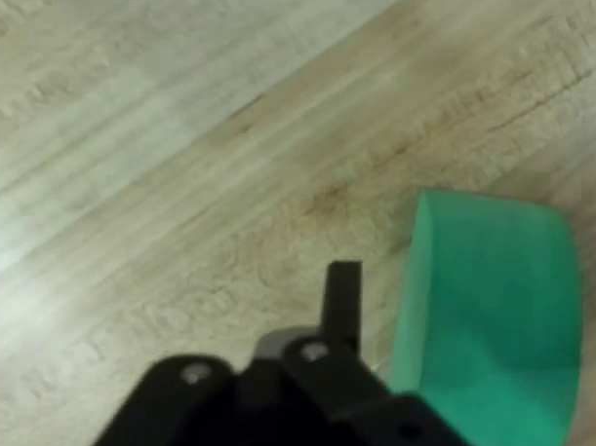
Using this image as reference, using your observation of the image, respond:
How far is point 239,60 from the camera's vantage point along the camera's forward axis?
0.660ft

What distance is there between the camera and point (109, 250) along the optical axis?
0.216 m

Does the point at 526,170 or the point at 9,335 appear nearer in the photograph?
the point at 526,170

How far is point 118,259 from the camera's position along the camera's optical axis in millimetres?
217

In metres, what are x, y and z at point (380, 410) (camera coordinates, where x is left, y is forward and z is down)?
(-0.011, 0.096, 0.025)

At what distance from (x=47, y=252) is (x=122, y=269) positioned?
0.85 inches

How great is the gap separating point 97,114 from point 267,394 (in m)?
0.118

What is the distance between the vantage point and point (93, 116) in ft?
0.677

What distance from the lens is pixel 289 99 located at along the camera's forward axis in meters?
0.203

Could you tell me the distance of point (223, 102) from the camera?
0.204 meters

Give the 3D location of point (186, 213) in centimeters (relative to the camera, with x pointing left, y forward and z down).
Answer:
(3.2, 21.3, -0.3)

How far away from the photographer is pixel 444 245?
0.533 feet

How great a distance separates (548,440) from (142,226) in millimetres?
126

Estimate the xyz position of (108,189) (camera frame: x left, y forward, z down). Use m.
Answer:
(0.053, 0.212, -0.010)

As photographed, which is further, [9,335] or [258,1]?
[9,335]

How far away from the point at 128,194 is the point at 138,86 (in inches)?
1.22

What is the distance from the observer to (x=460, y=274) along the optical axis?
0.157 metres

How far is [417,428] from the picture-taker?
3.62 inches
